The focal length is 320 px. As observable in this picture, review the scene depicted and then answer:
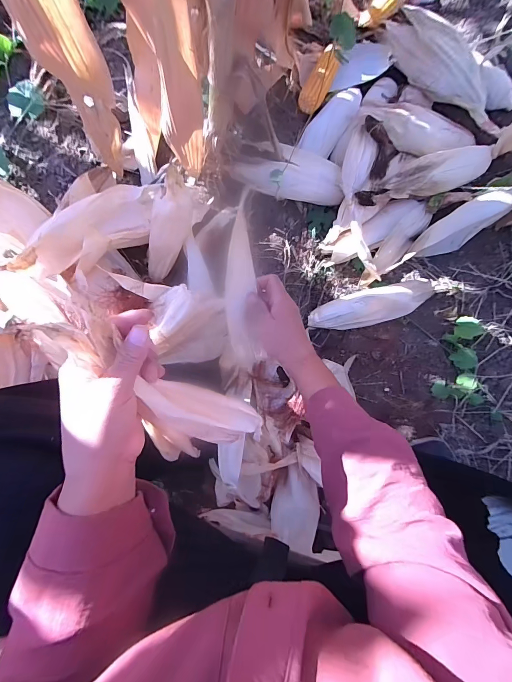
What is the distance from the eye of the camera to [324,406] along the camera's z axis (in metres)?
0.361

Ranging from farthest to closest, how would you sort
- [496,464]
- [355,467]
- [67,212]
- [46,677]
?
[496,464] > [67,212] > [355,467] > [46,677]

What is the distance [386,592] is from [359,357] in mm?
439

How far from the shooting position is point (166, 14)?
0.322 meters

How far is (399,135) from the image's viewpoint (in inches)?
23.54

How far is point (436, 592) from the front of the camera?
242 mm

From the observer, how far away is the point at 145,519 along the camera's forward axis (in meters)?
0.285

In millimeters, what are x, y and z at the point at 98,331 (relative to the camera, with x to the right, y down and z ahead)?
(-120, -7, 244)

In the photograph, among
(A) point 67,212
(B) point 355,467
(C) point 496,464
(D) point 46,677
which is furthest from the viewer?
(C) point 496,464

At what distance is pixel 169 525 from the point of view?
310 mm

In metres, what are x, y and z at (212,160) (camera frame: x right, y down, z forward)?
(-0.076, -0.317, 0.563)

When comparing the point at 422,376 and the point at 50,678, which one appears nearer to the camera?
the point at 50,678

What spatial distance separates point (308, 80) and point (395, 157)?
224 mm

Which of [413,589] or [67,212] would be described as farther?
[67,212]

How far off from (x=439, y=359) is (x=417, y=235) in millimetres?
247

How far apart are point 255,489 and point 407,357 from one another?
0.387 meters

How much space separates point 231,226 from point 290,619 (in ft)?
1.920

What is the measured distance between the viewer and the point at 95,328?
9.47 inches

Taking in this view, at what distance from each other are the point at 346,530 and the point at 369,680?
0.142 meters

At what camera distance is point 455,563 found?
0.264 meters

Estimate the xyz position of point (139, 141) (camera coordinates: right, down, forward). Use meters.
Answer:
(-0.214, -0.369, 0.590)

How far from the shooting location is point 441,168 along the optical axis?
1.865 ft

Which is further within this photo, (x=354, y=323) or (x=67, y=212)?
(x=354, y=323)
